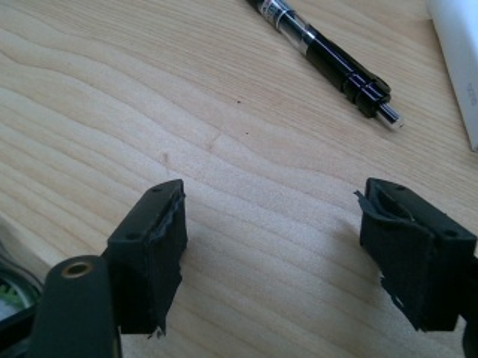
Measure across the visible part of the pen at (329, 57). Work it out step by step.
Real size ≈ 1.2 cm
Opposite edges: (319, 69), (339, 47)
Size in pixels = √((339 - 319)² + (69 - 47)²) = 30 px
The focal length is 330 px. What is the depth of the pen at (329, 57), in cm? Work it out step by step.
Distance = focal length × real size / size in pixels = 330 × 1.2 / 30 = 13.2 cm
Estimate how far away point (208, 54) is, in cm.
15.5
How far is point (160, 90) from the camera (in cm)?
14.3
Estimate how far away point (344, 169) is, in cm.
12.2
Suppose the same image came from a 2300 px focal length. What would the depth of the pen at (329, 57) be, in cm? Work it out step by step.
Distance = focal length × real size / size in pixels = 2300 × 1.2 / 30 = 92.0 cm
